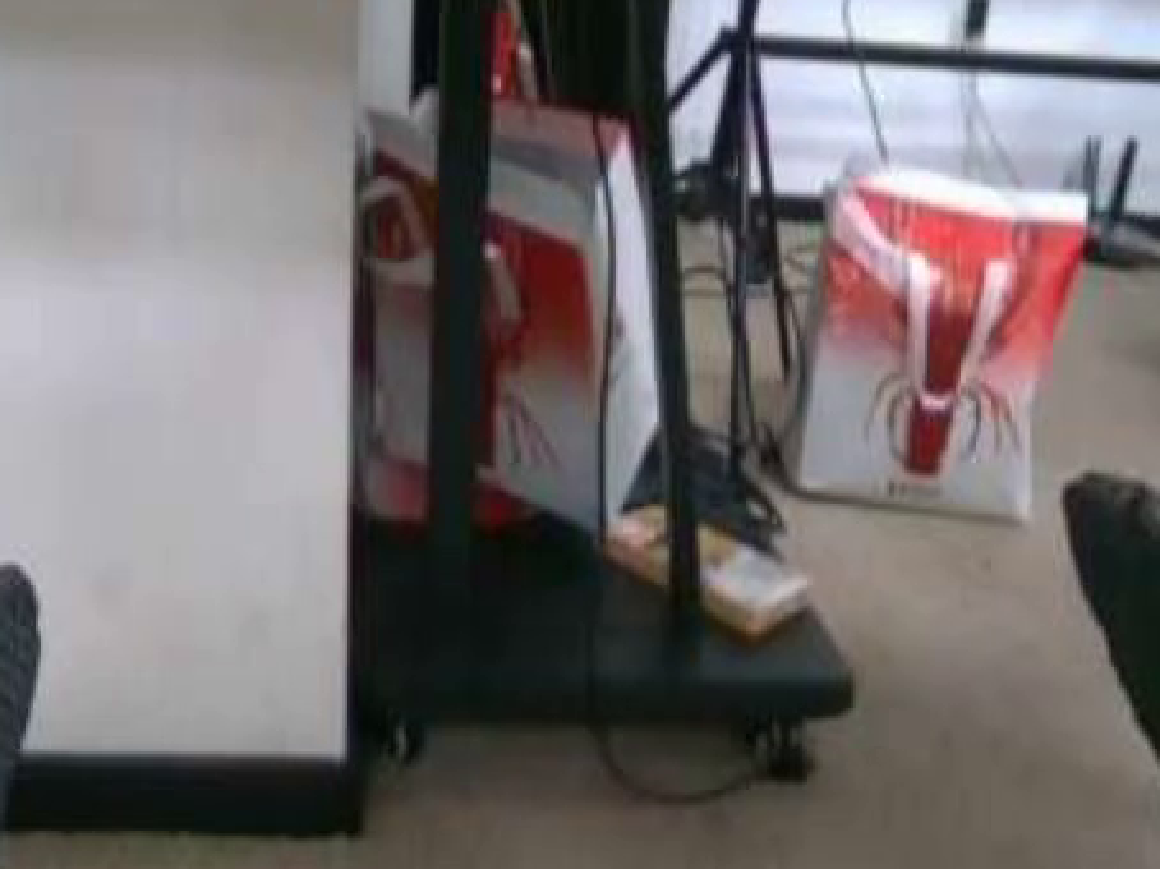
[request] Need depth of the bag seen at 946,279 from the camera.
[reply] 145.2 cm
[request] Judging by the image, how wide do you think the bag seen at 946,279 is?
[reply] 26.4 cm
